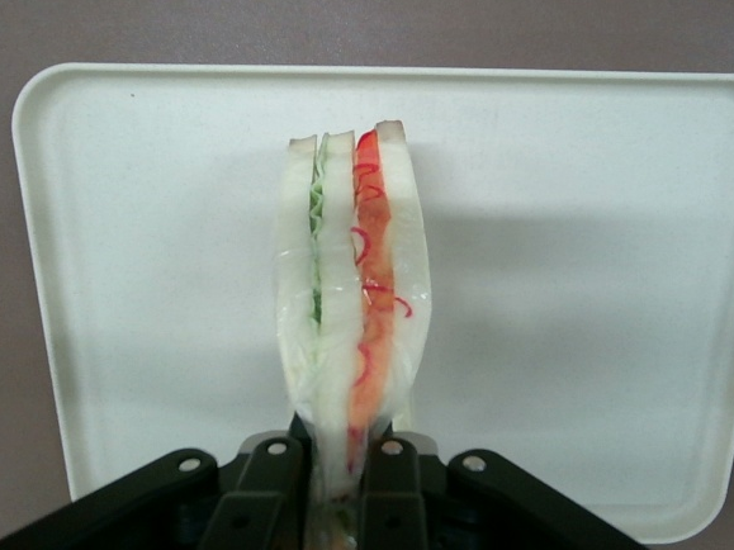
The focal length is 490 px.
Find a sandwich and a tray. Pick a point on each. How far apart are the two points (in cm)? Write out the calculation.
Sandwich: at (351, 285), depth ~ 13.7 cm
Tray: at (586, 260), depth ~ 26.2 cm
Difference across the image ~ 11.6 cm
Depth difference = 26.2 - 13.7 = 12.5 cm
Total distance = sqrt(difference across the image**2 + depth difference**2) = sqrt(11.6**2 + 12.5**2) = 17.1 cm
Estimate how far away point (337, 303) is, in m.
0.135
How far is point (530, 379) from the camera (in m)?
0.277
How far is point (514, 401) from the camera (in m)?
0.280
